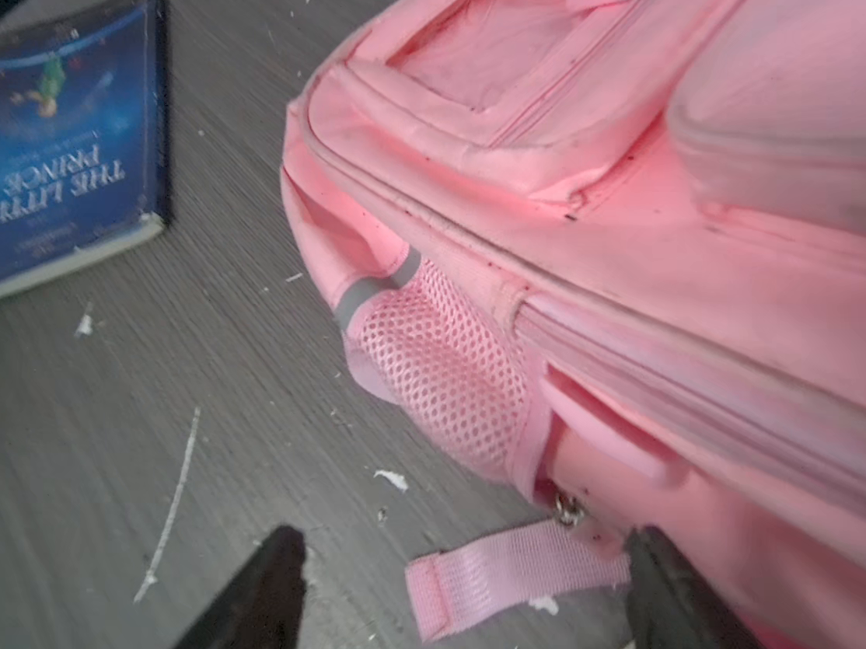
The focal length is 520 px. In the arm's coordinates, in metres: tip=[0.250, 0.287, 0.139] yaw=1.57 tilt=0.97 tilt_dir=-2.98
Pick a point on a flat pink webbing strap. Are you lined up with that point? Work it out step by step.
Flat pink webbing strap: pixel (507, 572)
Spot straight below the gripper: (542, 548)
Offset right in the image: about -0.014 m
Offset up in the image: about -0.007 m
Image right, in the arm's axes = (cos(yaw), sin(yaw)) = (cos(1.57), sin(1.57)) = (0.001, 1.000)
Image up, in the arm's axes = (-sin(yaw), cos(yaw)) = (-1.000, 0.001)
Move = offset right * image right + offset up * image up = -0.014 * (0.001, 1.000) + (-0.007) * (-1.000, 0.001) = (0.007, -0.014) m
New position = tip + move = (0.250, 0.287) + (0.007, -0.014) = (0.257, 0.273) m
Distance to move = sqrt(0.007^2 + (-0.014)^2) = 0.016 m
Lined up (within 0.02 m)? 0.016 < 0.02, so yes
